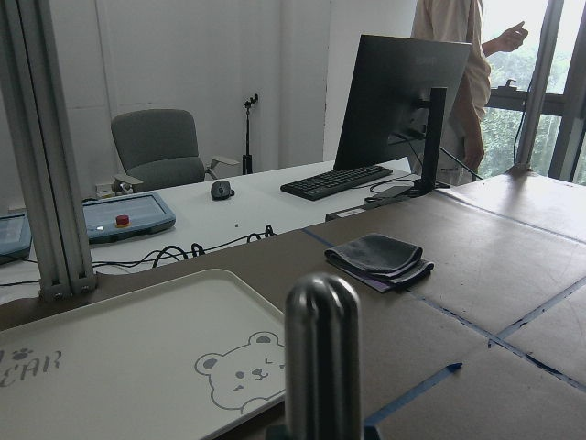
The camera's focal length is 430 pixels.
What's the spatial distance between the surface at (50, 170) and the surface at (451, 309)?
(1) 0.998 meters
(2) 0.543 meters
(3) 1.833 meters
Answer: 2
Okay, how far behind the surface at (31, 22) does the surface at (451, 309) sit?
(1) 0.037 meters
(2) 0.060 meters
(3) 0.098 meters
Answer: 3
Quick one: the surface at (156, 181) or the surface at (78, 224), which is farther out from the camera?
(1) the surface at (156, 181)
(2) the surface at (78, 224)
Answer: 1
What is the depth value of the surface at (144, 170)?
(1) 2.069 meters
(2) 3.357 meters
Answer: 1
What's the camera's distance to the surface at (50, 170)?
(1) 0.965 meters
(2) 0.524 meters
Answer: 2
